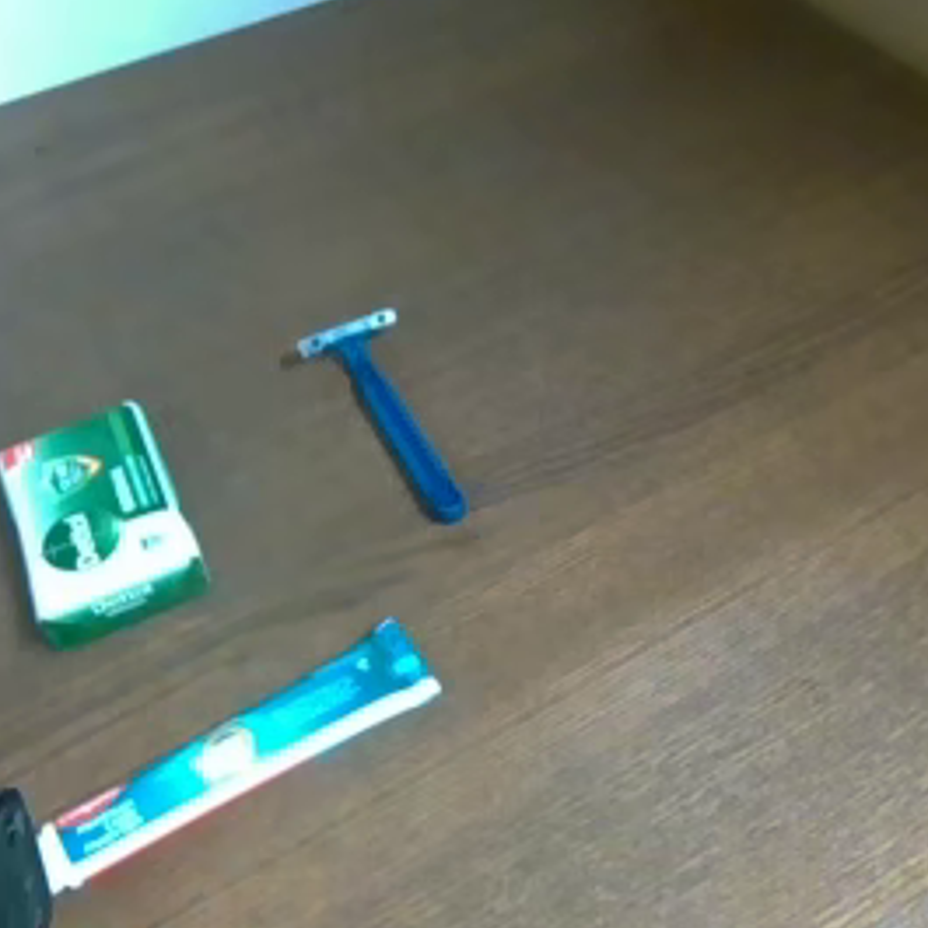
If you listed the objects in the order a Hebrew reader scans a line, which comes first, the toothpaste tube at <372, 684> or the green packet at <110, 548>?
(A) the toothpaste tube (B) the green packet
A
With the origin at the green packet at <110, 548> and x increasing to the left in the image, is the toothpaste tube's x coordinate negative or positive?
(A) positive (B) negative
B
